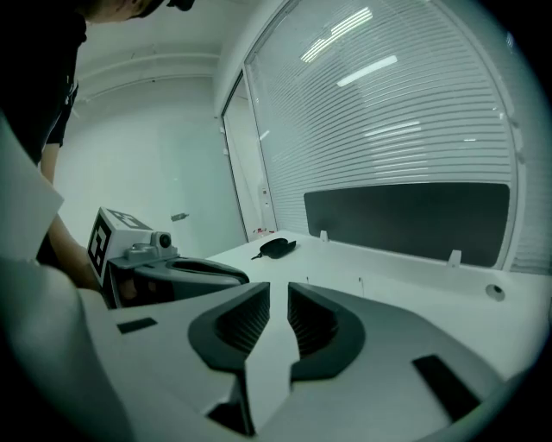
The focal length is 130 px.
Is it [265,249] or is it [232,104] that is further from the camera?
[232,104]

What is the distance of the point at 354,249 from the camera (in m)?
0.48

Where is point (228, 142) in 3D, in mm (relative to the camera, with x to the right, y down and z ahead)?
(-637, -1016, 1544)

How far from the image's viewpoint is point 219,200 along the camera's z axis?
150.6cm

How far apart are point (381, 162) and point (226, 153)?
1.68 meters

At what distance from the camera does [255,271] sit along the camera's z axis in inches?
18.99

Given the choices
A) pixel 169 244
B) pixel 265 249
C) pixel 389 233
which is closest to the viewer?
pixel 169 244

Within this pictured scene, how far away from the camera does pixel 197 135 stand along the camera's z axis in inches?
52.22

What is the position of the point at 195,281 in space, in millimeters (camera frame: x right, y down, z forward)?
(-67, 52, 91)

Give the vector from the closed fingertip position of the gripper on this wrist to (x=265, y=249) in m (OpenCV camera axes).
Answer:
(-0.048, 0.093, 0.509)

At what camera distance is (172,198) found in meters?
1.22

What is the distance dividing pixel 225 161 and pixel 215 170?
0.19m

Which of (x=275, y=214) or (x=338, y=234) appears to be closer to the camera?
(x=338, y=234)

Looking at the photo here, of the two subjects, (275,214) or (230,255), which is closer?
(230,255)

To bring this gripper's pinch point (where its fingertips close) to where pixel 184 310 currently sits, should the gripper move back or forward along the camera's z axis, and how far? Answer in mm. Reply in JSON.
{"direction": "back", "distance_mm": 59}

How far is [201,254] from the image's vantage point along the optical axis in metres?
1.40

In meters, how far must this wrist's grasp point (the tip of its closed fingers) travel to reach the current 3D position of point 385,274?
0.40

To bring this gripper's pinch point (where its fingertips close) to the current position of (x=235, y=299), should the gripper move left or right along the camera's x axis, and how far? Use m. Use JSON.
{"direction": "left", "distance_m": 0.019}

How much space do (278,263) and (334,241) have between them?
11.23 inches

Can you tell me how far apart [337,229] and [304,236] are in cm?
22.8

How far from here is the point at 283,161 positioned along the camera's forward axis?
2.526 ft

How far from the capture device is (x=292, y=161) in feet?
2.33

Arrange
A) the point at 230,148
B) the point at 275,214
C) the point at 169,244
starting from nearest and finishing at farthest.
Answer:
the point at 169,244
the point at 275,214
the point at 230,148

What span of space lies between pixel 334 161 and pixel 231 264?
0.65 meters

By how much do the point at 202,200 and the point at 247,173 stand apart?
0.71 meters

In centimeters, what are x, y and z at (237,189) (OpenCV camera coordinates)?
(-50.4, -37.8, 162.3)

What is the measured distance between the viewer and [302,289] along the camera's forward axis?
0.302 ft
